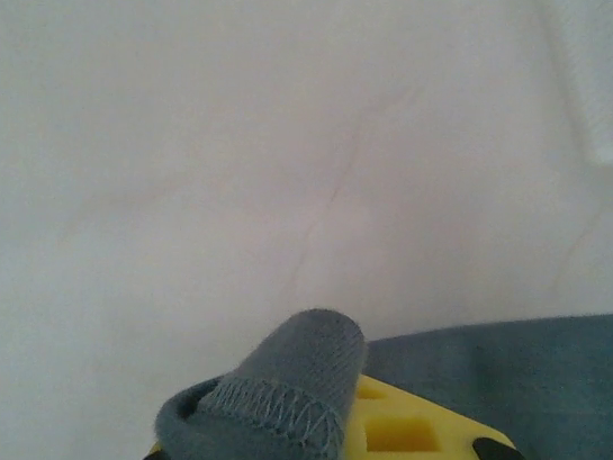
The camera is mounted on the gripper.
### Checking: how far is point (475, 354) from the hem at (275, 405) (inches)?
11.5 inches.

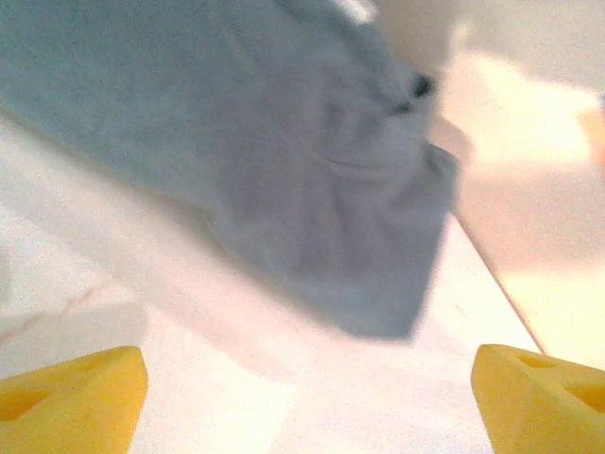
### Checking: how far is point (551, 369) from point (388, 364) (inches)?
7.5 inches.

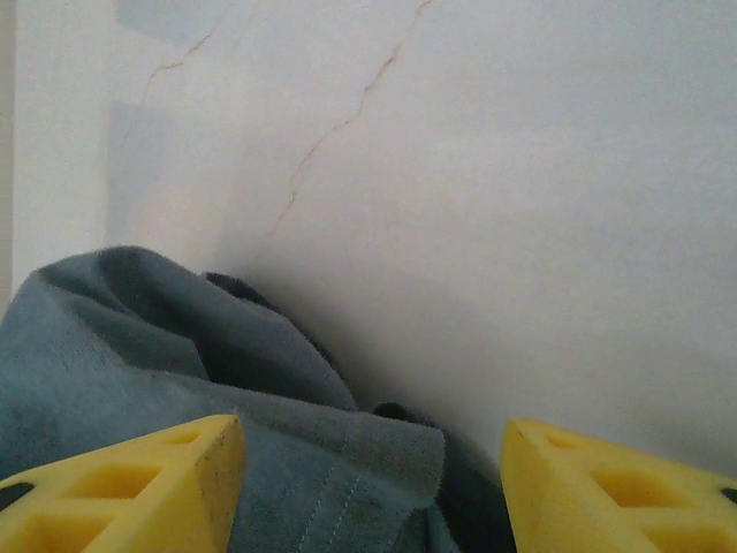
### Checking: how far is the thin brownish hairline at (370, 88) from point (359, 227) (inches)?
1.8 inches.

